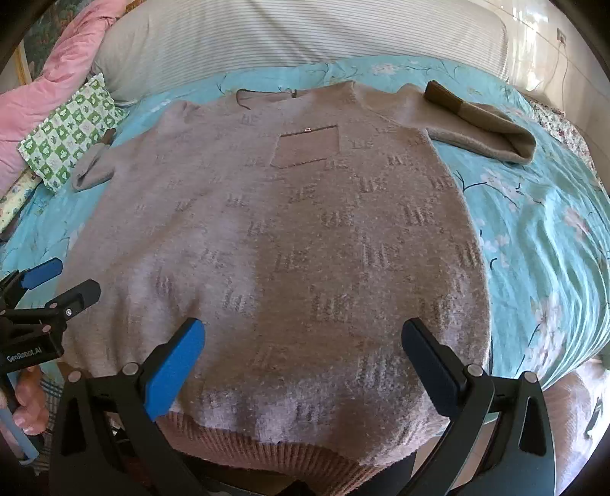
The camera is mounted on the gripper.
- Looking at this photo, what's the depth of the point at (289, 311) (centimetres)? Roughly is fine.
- 13 cm.
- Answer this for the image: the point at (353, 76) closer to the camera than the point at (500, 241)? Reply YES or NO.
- NO.
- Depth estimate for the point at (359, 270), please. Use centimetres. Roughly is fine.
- 13 cm.
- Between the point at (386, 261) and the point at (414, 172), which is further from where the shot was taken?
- The point at (414, 172).
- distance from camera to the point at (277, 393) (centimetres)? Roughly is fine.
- 10 cm.
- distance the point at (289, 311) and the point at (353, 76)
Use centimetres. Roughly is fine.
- 44 cm.
